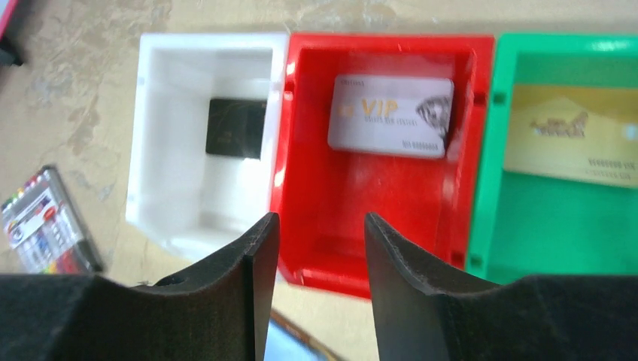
Which edge should a side-to-side scan start from, left or right, if the black card at 235,114 is meant to come after the silvery grey card at 390,110? Answer: Right.
Would cropping away the right half of this picture keep the white bin at 198,199 in view? Answer: Yes.
Which of the two gets the larger horizontal pixel coordinate, the black card at 235,114 or the silvery grey card at 390,110? Answer: The silvery grey card.
